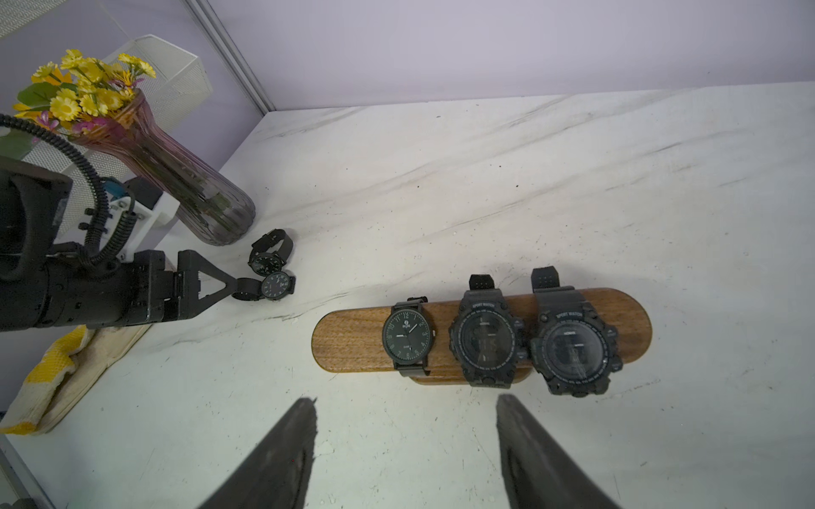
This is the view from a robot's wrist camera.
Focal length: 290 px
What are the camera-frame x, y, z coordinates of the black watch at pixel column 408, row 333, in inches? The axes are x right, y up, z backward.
(0.2, -2.4, -8.8)
